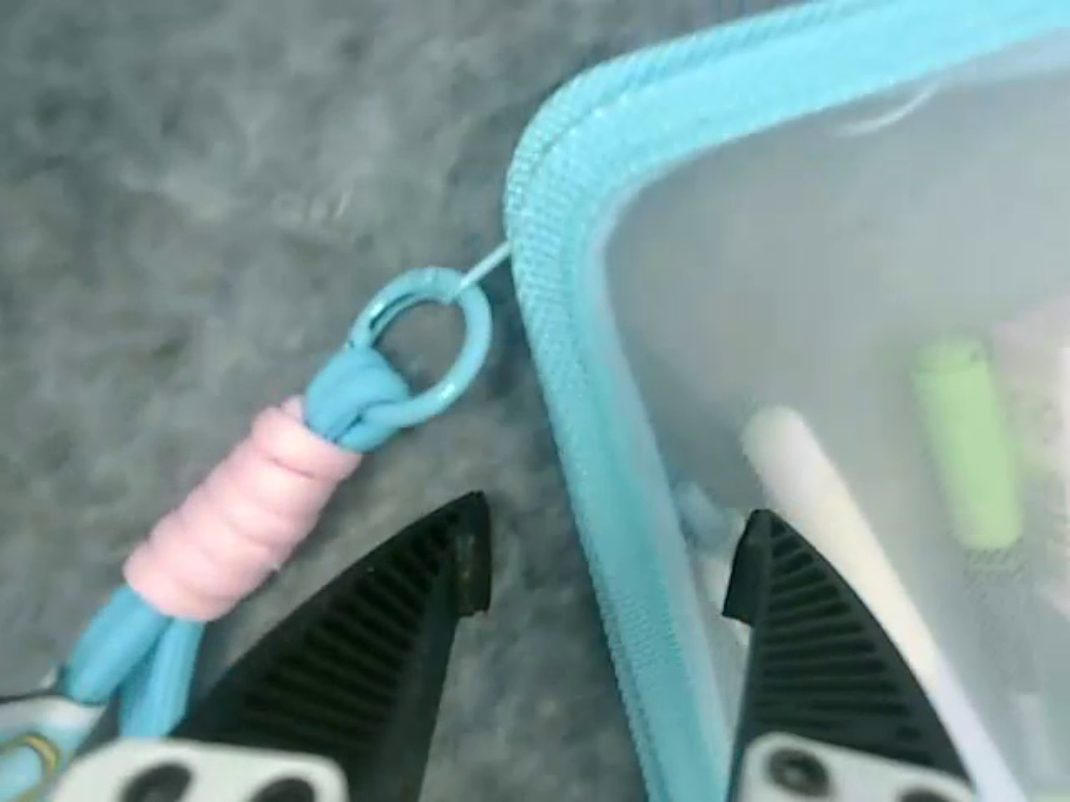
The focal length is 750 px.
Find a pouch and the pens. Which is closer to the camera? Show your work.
Pouch: at (577, 358), depth: about 11.1 cm
Pens: at (968, 441), depth: about 13.3 cm
Comparison: 11.1 < 13.3
Closer: pouch
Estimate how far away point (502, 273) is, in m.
0.108
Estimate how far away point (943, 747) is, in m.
0.079
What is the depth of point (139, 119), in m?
0.091
